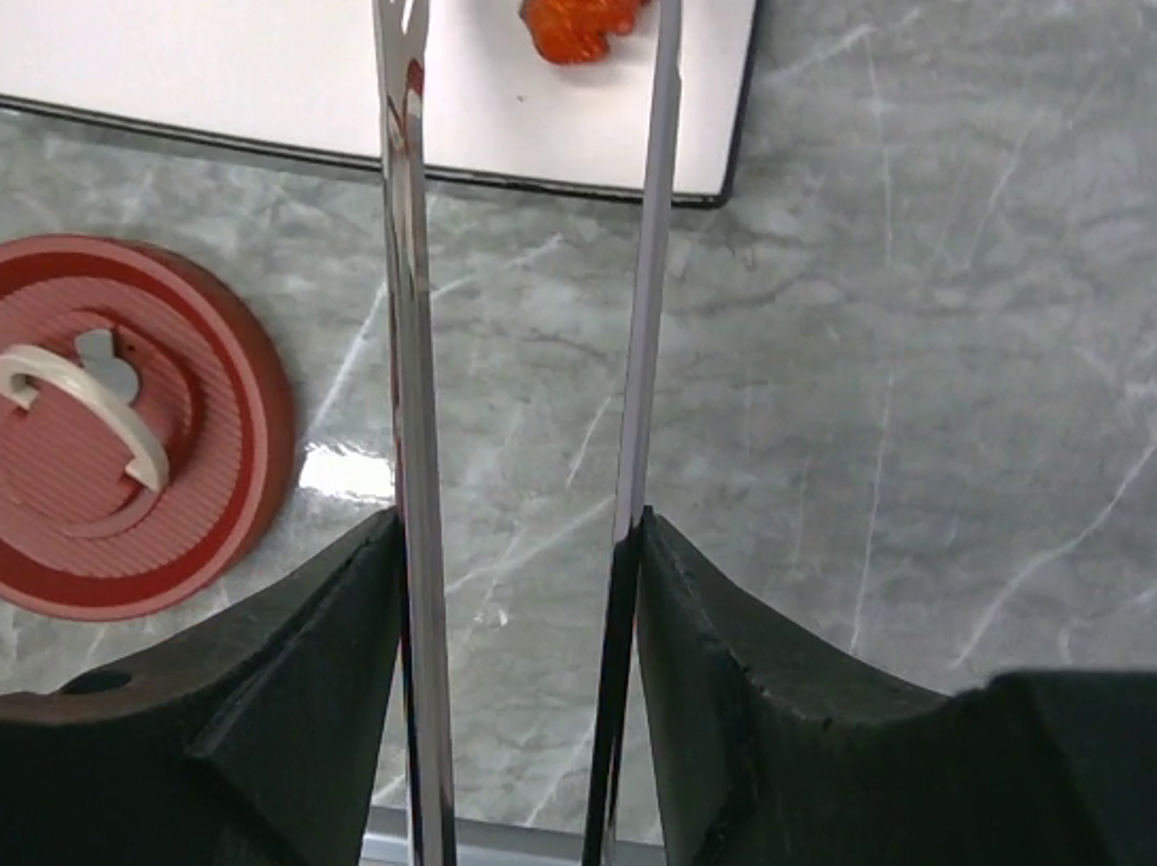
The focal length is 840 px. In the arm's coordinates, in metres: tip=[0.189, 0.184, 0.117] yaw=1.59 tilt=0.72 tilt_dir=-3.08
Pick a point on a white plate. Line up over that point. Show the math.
White plate: pixel (173, 35)
Spot straight below the gripper: (548, 435)
Offset right in the image ≈ -0.101 m
Offset up in the image ≈ 0.113 m
Image right, in the arm's axes = (cos(yaw), sin(yaw)) = (cos(1.59), sin(1.59)) = (-0.019, 1.000)
Image up, in the arm's axes = (-sin(yaw), cos(yaw)) = (-1.000, -0.019)
Move = offset right × image right + offset up × image up = -0.101 × (-0.019, 1.000) + 0.113 × (-1.000, -0.019) = (-0.111, -0.103) m
New position = tip + move = (0.189, 0.184) + (-0.111, -0.103) = (0.078, 0.081) m
Length of the move = √((-0.111)² + (-0.103)²) = 0.151 m
Lined up before moving (within 0.02 m)? 0.151 ≥ 0.02, so no
